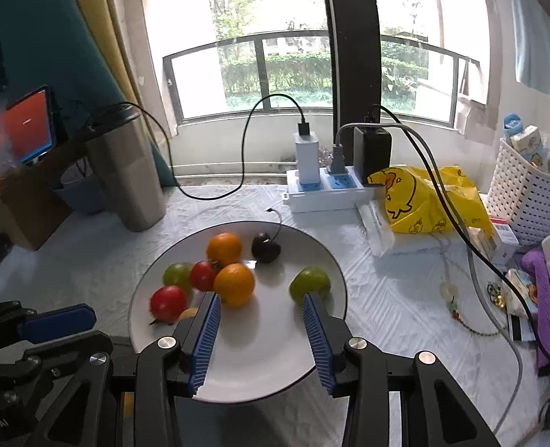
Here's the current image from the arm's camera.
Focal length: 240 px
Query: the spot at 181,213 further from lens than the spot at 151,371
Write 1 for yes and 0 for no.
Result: 1
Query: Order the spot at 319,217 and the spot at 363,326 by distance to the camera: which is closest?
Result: The spot at 363,326.
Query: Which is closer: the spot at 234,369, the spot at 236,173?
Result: The spot at 234,369.
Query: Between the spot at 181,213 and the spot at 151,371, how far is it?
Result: 29.4cm.
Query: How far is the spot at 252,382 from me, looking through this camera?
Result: 13.4cm.
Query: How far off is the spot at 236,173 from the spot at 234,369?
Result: 182.9cm.
